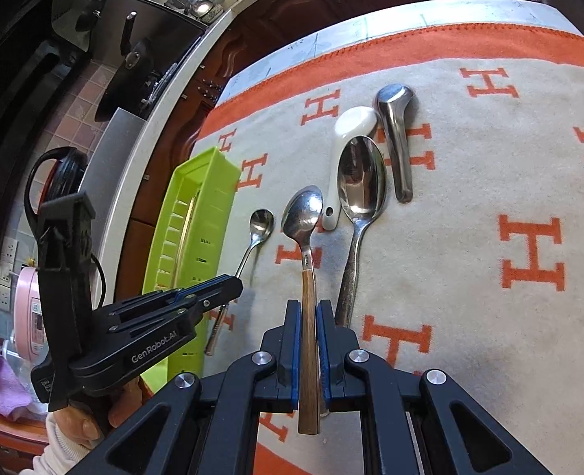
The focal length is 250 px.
Query: How far is the spot at pixel [380, 139] to the large steel spoon at pixel [360, 180] in inches? Roughly is fine. Format: JSON
Result: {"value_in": 2}
Query: How far is the spot at pixel [377, 207] to the white ceramic spoon at pixel [352, 127] in inches? Roughly is fine. Format: JSON
Result: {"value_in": 3}
Query: How far is the steel soup spoon at pixel [395, 132] to the spot at pixel [265, 442] in inches? Roughly is fine. Format: JSON
Result: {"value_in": 11}
Query: How far is the spot at pixel [452, 167] to the spot at pixel [348, 178] in inches? Roughly is fine. Format: JSON
Result: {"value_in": 3}
Query: How far is the spot at pixel [350, 391] to the spot at pixel [280, 374] in inches? Roughly is fine. Format: JSON
Result: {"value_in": 1}
Query: What's the z-distance of the spot at pixel [377, 207] from the camera in inches? Roughly is fine. Format: JSON
Result: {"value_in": 6}
